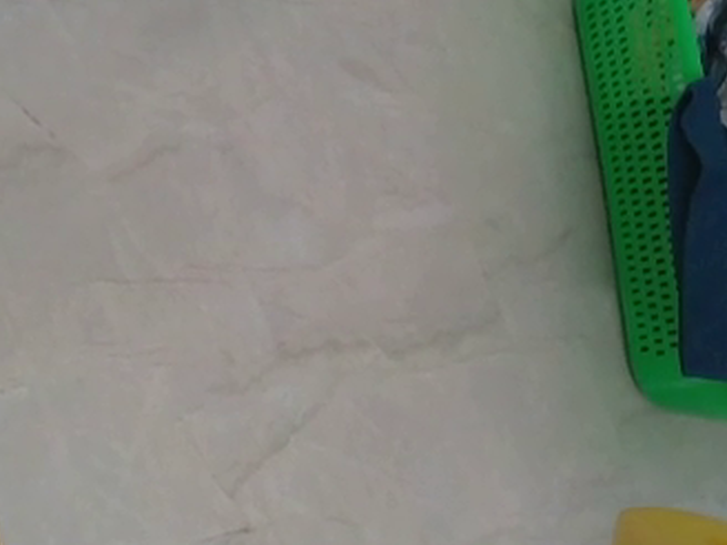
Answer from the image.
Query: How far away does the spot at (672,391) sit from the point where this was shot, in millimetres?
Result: Roughly 549 mm.
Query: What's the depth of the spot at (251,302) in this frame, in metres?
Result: Roughly 0.405 m.
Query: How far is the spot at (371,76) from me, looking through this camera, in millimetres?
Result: Roughly 482 mm.
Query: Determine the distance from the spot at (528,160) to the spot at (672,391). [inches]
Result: Roughly 6.5 in.
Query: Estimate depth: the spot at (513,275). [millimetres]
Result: Roughly 524 mm.
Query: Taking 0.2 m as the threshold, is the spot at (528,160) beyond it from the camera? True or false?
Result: True.
